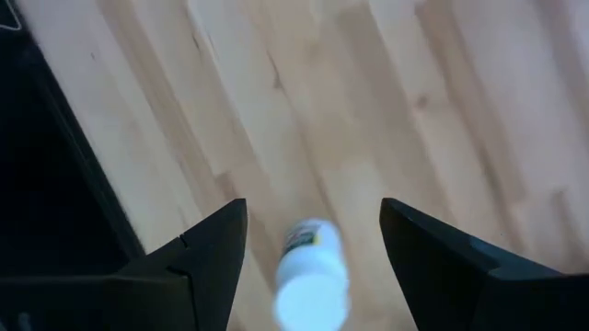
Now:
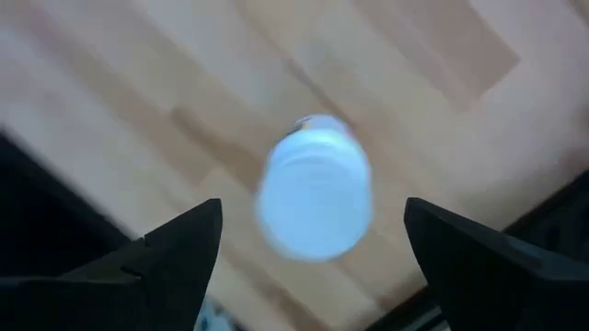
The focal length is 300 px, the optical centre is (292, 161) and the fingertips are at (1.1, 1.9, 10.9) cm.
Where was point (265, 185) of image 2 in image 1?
[282, 289]
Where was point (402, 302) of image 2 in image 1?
out of view
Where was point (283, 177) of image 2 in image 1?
[295, 289]
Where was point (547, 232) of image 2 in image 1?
out of view
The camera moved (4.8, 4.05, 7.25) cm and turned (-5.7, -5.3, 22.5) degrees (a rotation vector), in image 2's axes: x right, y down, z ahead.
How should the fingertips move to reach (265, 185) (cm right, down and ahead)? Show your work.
Match in image 1: (282, 289)
Lens distortion: small
Without the rotation = (282, 289) rotated by (5.7, 5.3, -22.5) degrees = (352, 246)
Shift in x = 352 − 265 = 87 px
Pixels from centre = 352 − 292 = 60 px
Depth = (focal length × move right − pixels from centre × move ahead) ÷ shift = (300 × 4.8 − 60 × 7.25) ÷ 87 = (1440 − 435) ÷ 87 = 1005 ÷ 87 = 11.6 cm
Right of the camera = (x − centre x) × depth ÷ focal length = (265 − 292) × 11.6 ÷ 300 = -1.0 cm
Down from the camera = (y − centre y) × depth ÷ focal length = (185 − 161) × 11.6 ÷ 300 = 0.9 cm
From the fingertips = (right, down, depth) − fingertips = (-1.0, 0.9, 11.6) − (1.1, 1.9, 10.9) = (-2.1, -1.0, 0.7) cm
Would the fingertips close on that exact spot? maybe
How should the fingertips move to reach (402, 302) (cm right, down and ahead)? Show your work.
Match in image 1: out of view, so can't triangulate
Estimated depth ≈ 22.6 cm
Right of the camera ≈ 8.4 cm
Down from the camera ≈ 10.8 cm
From the fingertips = (right, down, depth) − fingertips = (8.4, 10.8, 22.6) − (1.1, 1.9, 10.9) = (7.3, 8.9, 11.7) cm
Would the fingertips close on that exact spot? no
